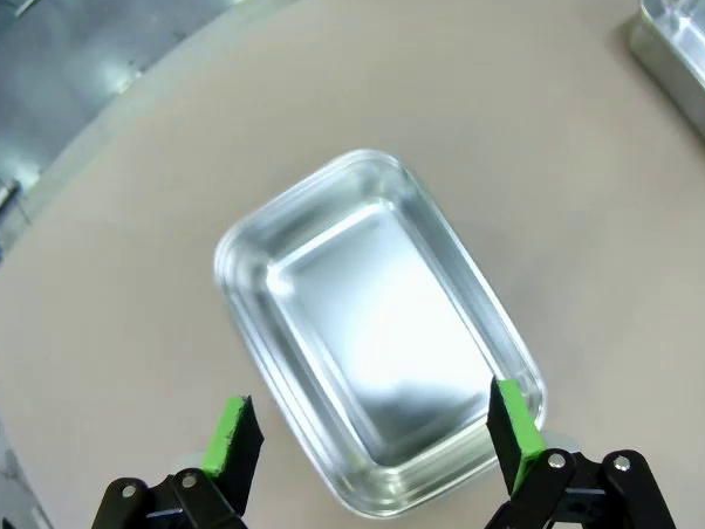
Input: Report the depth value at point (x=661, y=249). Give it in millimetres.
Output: Somewhere near 253 millimetres.
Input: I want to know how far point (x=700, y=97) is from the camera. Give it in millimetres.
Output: Looks like 231 millimetres.
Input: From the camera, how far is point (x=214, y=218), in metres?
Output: Close to 0.301 metres.
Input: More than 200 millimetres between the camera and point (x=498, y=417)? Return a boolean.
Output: false
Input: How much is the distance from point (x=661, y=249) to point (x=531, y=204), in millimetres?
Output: Best guess: 108 millimetres.
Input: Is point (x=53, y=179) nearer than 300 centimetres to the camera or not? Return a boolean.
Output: true
